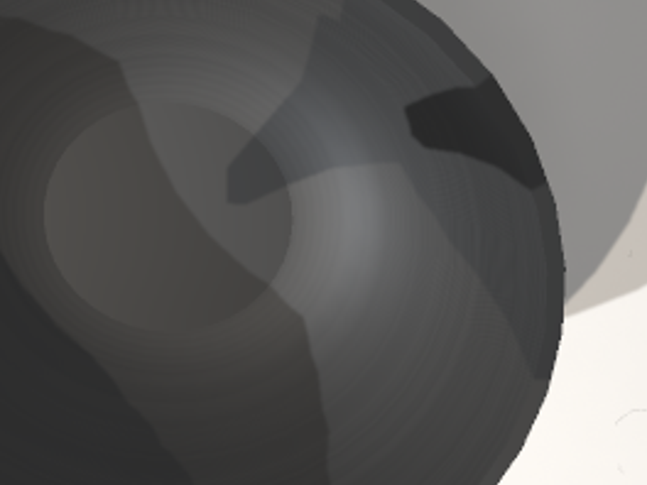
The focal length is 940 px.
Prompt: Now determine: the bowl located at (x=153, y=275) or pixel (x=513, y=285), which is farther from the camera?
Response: the bowl located at (x=153, y=275)

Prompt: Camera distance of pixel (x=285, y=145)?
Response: about 7.8 inches

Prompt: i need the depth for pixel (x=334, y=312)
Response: about 8.3 inches

